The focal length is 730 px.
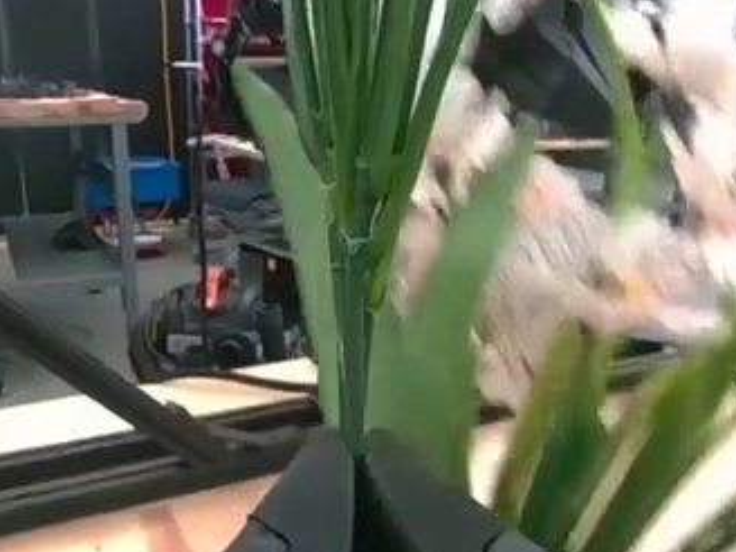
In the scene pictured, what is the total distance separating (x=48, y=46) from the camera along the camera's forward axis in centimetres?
383.5

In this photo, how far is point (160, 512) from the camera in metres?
0.456

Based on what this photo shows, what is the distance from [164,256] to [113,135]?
1552 mm

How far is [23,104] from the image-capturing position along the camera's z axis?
6.886 ft

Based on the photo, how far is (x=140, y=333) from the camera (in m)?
1.600

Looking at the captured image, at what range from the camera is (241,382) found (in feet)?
2.048

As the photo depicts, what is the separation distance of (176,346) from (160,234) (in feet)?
8.033

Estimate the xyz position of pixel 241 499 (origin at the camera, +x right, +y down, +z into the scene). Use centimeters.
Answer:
(-8.7, 15.3, 48.0)

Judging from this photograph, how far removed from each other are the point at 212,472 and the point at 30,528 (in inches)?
4.88

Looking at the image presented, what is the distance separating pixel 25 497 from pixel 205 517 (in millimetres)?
116

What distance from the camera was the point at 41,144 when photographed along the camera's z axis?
3.254 metres

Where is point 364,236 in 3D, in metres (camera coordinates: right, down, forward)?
(-0.001, -0.005, 0.103)

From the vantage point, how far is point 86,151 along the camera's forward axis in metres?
3.153

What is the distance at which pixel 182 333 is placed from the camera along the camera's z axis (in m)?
1.571

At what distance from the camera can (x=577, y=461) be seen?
5.90 inches

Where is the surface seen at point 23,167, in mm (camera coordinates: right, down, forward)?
(-1605, -509, 3236)

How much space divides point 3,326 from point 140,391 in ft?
0.318
